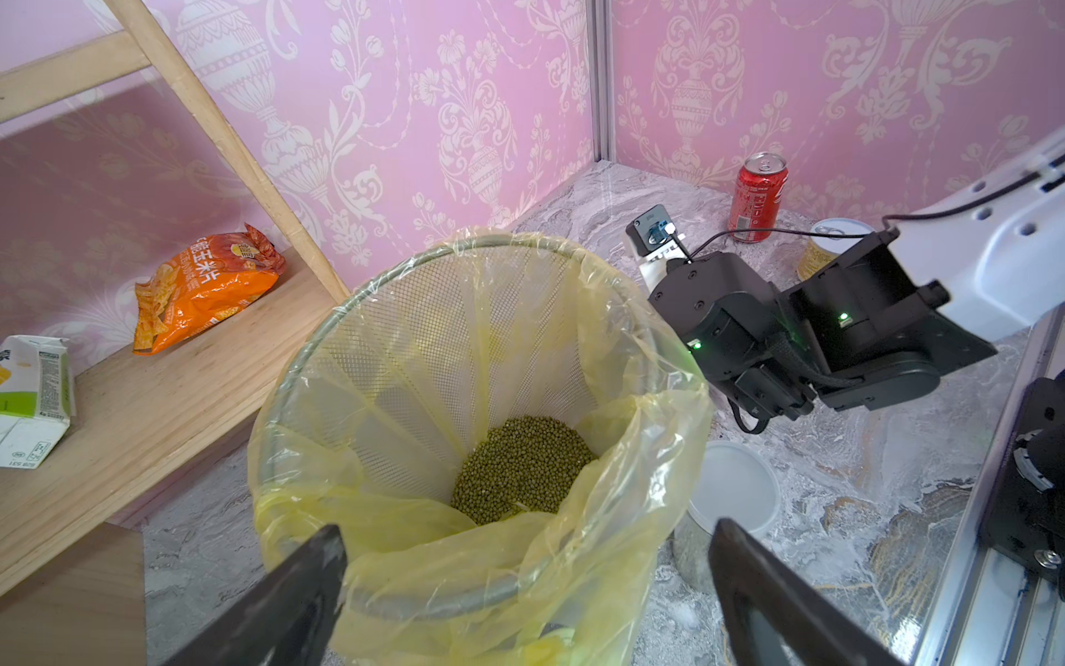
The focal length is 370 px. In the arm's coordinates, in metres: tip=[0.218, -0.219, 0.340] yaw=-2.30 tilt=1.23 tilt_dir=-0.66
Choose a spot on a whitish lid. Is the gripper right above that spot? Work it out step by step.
Whitish lid: pixel (735, 490)
Where the gripper would land: (559, 591)
Gap right in the image ≈ 0.103 m
Gap up in the image ≈ 0.060 m
Image right, in the arm's axes = (cos(yaw), sin(yaw)) = (cos(-2.30), sin(-2.30)) = (-0.666, -0.746)
Image up, in the arm's axes = (-sin(yaw), cos(yaw)) = (0.746, -0.666)
Move = gap right × image right + gap up × image up = 0.103 × (-0.666, -0.746) + 0.060 × (0.746, -0.666) = (-0.024, -0.117) m
New position = tip + move = (0.218, -0.219) + (-0.024, -0.117) = (0.194, -0.336) m
Length of the move = √((-0.024)² + (-0.117)²) = 0.119 m
Lined up (within 0.02 m)? 0.119 ≥ 0.02, so no
